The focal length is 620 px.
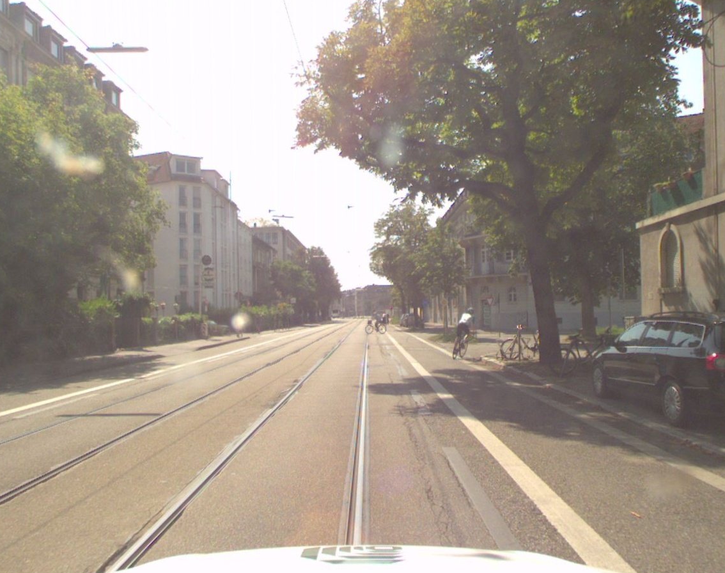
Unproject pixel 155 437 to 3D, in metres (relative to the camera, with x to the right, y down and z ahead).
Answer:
(-2.62, 1.87, 7.63)

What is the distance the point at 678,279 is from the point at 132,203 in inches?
738

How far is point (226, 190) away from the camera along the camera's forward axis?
7927 cm

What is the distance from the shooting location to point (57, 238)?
18779 mm

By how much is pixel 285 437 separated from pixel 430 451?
6.30 ft

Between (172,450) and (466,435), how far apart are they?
11.3 ft

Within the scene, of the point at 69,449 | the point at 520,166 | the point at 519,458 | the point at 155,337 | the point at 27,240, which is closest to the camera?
the point at 519,458

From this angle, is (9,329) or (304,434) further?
(9,329)

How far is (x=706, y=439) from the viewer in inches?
286

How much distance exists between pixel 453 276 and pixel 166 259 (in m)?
36.1

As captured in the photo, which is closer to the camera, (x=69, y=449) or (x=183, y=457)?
(x=183, y=457)

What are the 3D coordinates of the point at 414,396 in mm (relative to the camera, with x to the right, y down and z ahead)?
(938, 2019, 11425)

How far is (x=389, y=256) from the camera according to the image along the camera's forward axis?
6036cm

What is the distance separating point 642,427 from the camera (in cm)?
839

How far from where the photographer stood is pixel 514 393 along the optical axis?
11.8 metres

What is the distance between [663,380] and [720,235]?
9.03 metres

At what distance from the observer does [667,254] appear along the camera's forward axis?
18940 mm

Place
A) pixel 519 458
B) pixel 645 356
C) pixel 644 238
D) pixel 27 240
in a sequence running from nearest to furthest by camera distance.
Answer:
pixel 519 458 < pixel 645 356 < pixel 27 240 < pixel 644 238

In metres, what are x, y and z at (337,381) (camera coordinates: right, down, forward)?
(-0.61, 2.17, 14.19)

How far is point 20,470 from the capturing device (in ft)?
19.8

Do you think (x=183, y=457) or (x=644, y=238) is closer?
(x=183, y=457)

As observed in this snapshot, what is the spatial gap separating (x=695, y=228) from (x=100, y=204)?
765 inches

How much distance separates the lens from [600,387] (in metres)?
11.1
